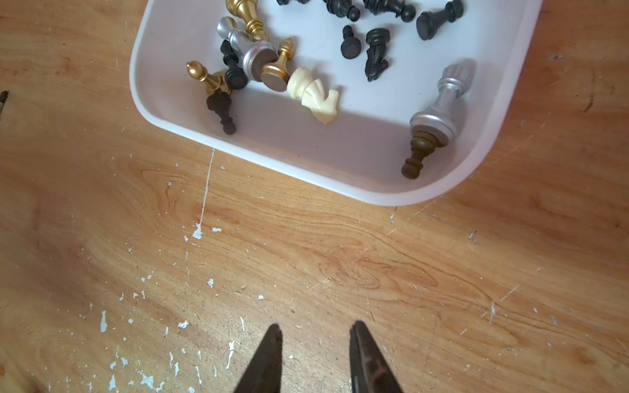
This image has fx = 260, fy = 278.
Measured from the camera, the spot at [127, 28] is 11.9 in away.
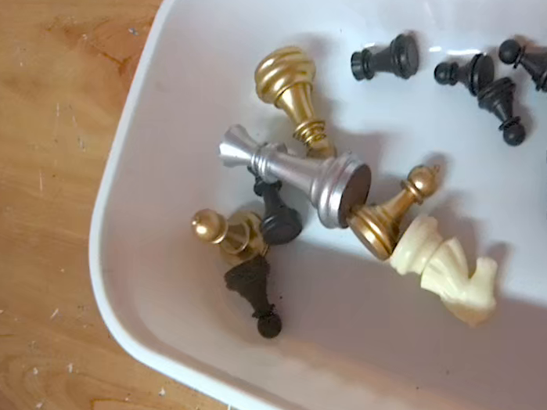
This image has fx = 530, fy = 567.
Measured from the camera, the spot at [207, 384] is 6.8 in away.
